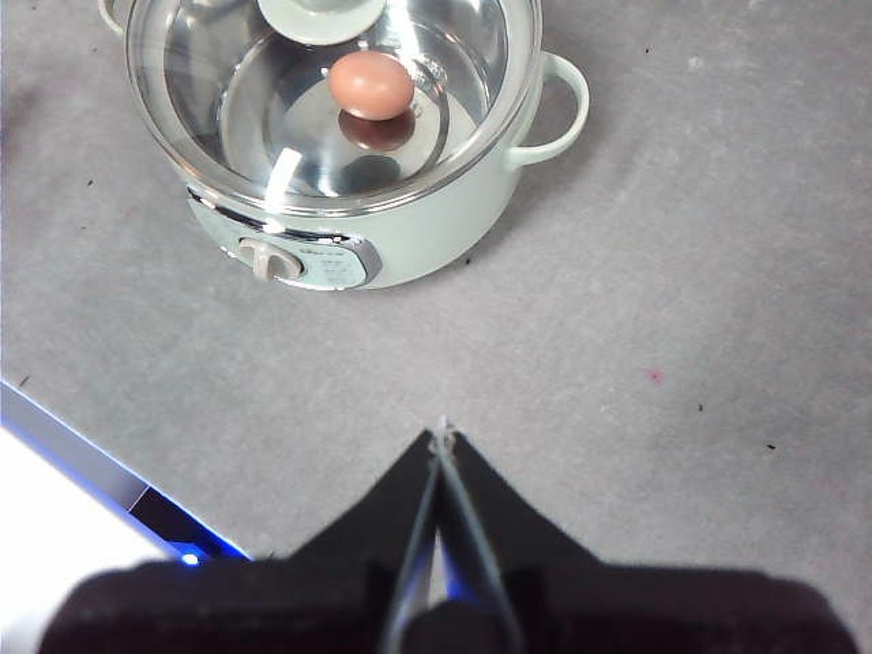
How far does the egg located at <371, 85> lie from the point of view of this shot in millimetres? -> ~370 millimetres
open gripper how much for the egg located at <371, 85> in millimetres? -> ~52 millimetres
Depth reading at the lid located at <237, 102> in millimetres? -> ~434 millimetres
